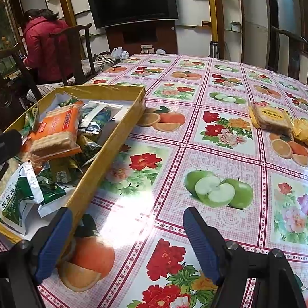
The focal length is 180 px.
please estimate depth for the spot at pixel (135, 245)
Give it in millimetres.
145 mm

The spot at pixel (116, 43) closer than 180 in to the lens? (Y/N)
Y

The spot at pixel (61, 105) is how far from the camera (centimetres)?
29.2 cm

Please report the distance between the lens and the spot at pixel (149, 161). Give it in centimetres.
22.3 cm

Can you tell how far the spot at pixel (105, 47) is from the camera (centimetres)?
229.6 cm

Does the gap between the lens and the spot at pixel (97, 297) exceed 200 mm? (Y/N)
N

